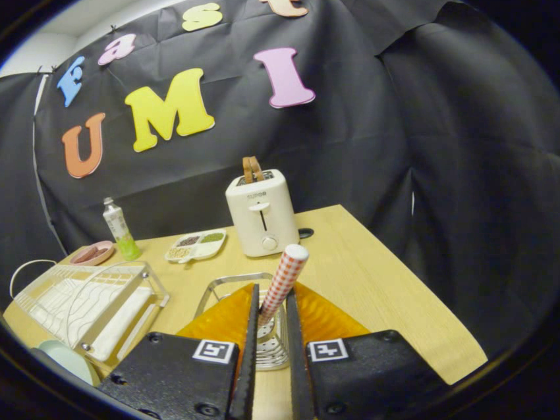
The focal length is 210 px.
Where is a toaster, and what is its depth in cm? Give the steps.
Pixel: (257, 200)
Opposite edges: (232, 221), (292, 206)
Apparent size = √((292 − 232)² + (221 − 206)²) = 62 px
Actual size ≈ 12.1 cm
Distance from the camera = focal length × actual size ÷ apparent size = 210 × 12.1 ÷ 62 = 41.0 cm
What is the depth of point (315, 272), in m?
0.33
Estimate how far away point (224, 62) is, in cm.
62.7
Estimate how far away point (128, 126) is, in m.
0.65
